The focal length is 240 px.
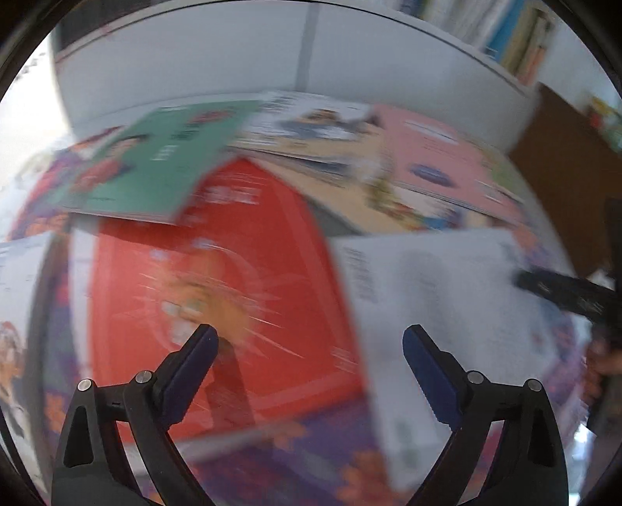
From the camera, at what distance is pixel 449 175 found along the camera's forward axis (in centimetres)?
22.3

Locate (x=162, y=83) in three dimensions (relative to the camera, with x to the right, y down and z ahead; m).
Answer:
(-0.243, -0.281, 0.266)

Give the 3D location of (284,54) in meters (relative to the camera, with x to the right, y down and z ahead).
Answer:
(-0.040, -0.301, 0.273)

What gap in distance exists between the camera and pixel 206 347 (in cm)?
9.3

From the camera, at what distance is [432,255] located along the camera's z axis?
16.2cm

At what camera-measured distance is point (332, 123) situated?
0.739 feet

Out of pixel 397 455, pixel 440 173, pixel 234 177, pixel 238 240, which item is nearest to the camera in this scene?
pixel 397 455

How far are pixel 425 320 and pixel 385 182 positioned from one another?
12.4cm

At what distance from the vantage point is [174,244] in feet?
0.44

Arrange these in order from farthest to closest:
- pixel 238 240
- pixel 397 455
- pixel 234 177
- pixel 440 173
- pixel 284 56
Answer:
pixel 284 56 > pixel 440 173 > pixel 234 177 > pixel 238 240 > pixel 397 455

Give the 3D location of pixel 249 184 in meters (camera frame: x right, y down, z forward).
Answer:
(-0.046, -0.052, 0.173)

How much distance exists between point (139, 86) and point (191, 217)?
0.35 metres

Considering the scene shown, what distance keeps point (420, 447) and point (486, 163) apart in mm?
387

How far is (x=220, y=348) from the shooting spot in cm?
10.9

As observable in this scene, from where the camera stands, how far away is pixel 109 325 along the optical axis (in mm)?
99

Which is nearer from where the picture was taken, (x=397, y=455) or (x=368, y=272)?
(x=397, y=455)

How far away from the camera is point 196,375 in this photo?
0.266ft

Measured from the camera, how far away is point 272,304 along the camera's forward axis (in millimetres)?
127

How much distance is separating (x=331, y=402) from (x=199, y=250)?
0.11 m

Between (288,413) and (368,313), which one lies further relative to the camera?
(368,313)

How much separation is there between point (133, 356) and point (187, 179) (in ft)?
0.38

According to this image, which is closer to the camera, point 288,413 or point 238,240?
point 288,413

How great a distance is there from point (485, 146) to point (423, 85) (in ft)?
0.55
